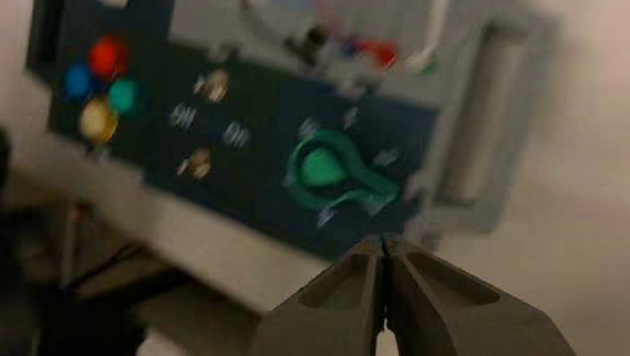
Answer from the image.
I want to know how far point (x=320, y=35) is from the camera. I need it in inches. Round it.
11 in.
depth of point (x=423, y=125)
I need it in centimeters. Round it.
26 cm.
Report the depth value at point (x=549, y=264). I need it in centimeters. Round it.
31 cm.
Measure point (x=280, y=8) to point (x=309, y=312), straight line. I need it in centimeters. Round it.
24 cm.
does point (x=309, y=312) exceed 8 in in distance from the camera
No.
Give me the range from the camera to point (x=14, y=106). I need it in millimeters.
567 mm.
